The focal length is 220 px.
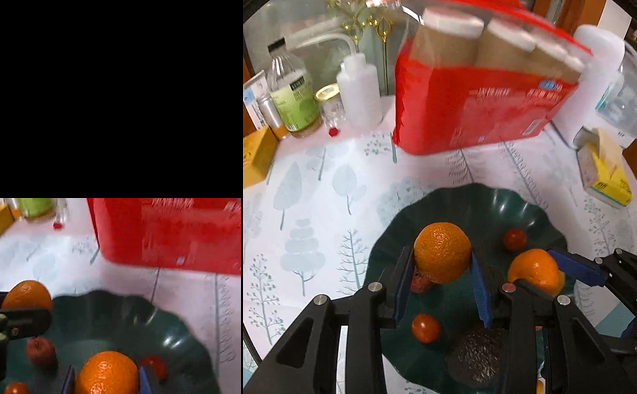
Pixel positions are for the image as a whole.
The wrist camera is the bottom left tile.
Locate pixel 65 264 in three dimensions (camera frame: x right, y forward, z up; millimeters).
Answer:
(-83, 321, 49)

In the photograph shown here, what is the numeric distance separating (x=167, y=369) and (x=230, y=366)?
7.9cm

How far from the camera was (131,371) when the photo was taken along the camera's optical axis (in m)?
0.116

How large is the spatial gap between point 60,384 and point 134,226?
0.197m

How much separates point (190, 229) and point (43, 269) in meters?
0.220

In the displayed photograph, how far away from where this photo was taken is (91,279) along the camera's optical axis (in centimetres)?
29.6

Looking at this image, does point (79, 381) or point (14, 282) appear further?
point (14, 282)

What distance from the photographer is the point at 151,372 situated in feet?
0.361

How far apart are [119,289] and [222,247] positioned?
0.144 m

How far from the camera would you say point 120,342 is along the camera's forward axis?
0.224m

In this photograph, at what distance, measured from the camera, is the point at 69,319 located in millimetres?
238

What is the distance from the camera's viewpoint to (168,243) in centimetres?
25.6

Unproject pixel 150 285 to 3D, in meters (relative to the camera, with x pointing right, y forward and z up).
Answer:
(0.040, 0.284, 0.015)

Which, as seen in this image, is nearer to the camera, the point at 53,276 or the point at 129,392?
the point at 129,392

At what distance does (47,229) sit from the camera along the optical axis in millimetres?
396

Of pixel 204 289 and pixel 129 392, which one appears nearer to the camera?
pixel 129 392

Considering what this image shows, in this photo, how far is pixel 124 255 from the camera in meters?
0.290
